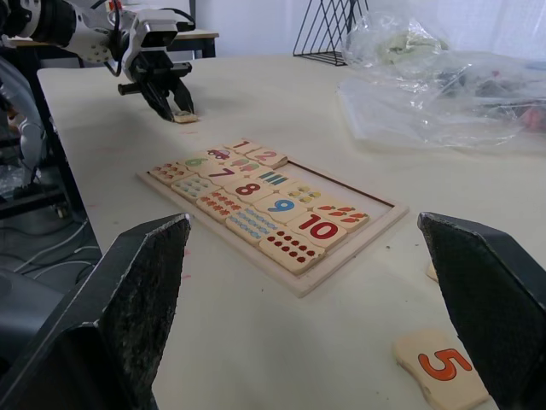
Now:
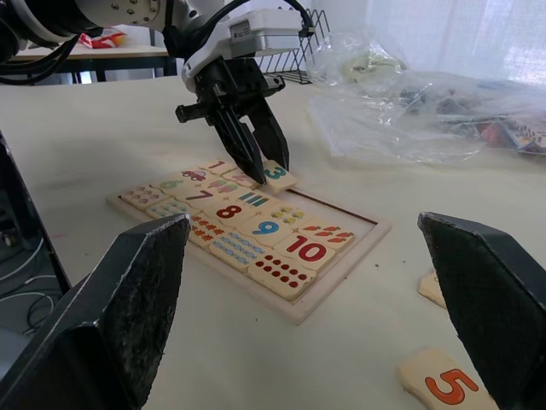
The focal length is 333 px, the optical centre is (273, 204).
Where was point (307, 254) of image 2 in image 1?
[318, 232]
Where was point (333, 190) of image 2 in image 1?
[354, 172]
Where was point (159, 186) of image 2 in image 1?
[184, 163]
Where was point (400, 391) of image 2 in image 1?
[392, 364]
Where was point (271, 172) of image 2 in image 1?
moved
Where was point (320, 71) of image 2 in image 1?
[355, 52]
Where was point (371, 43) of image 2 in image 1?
[410, 22]
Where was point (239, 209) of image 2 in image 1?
[258, 187]
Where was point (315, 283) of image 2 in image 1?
[323, 259]
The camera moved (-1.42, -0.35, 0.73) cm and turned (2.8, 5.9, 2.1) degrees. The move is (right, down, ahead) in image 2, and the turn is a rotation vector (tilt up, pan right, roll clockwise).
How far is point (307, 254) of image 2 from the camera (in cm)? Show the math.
Same point in image 1: (318, 232)
Lens distortion: small
Corrected for the turn = (318, 232) rotated by (-2.8, -5.9, -2.1) degrees = (285, 247)
Disparity in x = 285 - 307 = -22 px
Pixels from centre = 285 - 273 = 12 px
Depth = (focal length · move right - pixels from centre · move ahead) / disparity = (333 · (-1.42) - 12 · 0.73) / (-22) = (-472.86 - 8.76) / (-22) = -481.62 / (-22) = 21.9 cm
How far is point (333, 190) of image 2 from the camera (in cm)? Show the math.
Same point in image 1: (354, 172)
Lens distortion: small
Corrected for the turn = (354, 172) rotated by (-2.8, -5.9, -2.1) degrees = (317, 187)
Disparity in x = 317 - 333 = -16 px
Pixels from centre = 317 - 273 = 44 px
Depth = (focal length · move right - pixels from centre · move ahead) / disparity = (333 · (-1.42) - 44 · 0.73) / (-16) = (-472.86 - 32.12) / (-16) = -504.98 / (-16) = 31.6 cm
